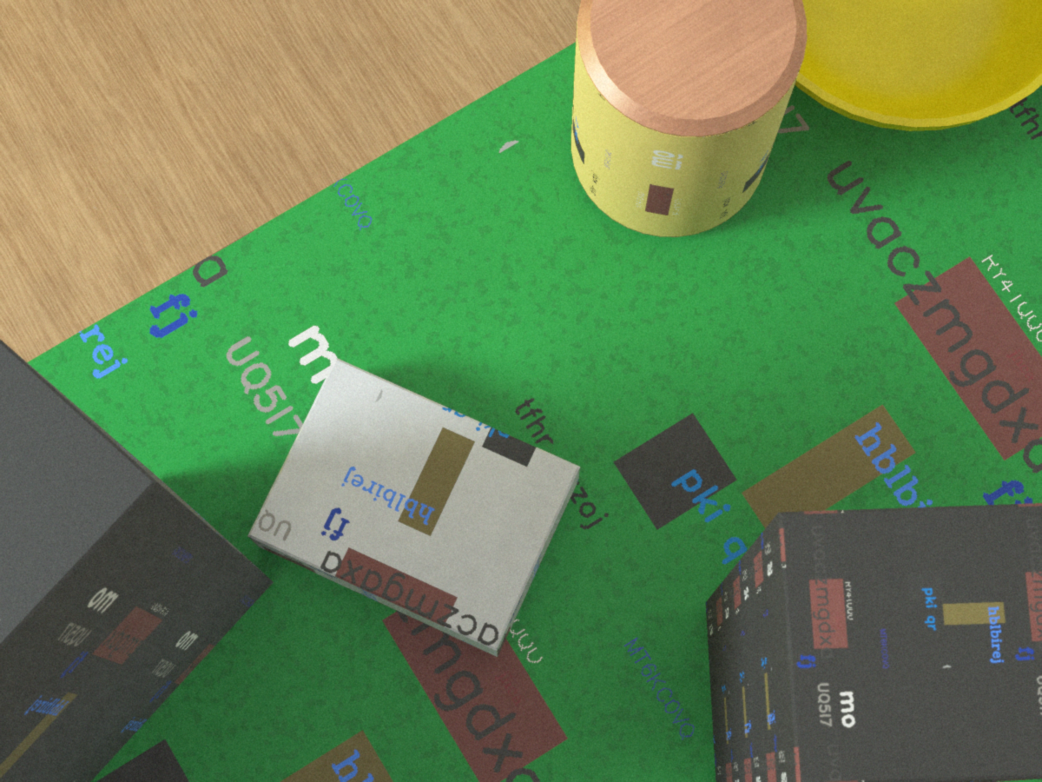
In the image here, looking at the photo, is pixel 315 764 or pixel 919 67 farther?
pixel 919 67

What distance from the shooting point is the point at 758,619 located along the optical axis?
1.600ft

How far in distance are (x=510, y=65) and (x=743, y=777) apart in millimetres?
1021

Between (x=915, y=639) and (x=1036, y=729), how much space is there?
3.5 cm

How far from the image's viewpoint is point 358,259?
66.5 centimetres

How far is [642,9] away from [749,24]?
3.5cm

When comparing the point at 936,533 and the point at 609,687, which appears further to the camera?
the point at 609,687

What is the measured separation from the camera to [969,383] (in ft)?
2.138

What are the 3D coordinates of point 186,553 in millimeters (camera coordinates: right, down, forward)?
(-97, 47, 511)

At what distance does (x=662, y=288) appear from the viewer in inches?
26.03

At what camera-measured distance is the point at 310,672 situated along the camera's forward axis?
2.066 ft

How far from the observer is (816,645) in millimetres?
433

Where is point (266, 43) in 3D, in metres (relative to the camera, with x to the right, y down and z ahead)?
(-0.213, -0.290, 1.483)

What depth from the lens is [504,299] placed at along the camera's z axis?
26.01 inches

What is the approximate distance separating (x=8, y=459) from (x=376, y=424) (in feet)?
0.641

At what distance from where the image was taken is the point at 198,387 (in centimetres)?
65.4

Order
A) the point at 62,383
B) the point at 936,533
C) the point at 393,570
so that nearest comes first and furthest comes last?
the point at 936,533 → the point at 393,570 → the point at 62,383
